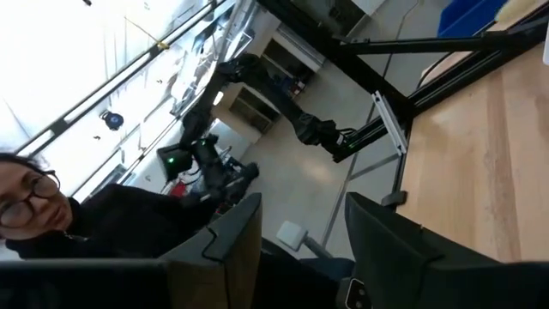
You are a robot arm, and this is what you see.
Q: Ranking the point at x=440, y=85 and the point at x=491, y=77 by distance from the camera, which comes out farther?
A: The point at x=440, y=85 is further away.
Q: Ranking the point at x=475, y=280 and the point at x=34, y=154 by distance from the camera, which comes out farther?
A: The point at x=34, y=154 is further away.
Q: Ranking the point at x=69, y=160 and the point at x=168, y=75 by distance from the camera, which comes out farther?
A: The point at x=168, y=75 is further away.
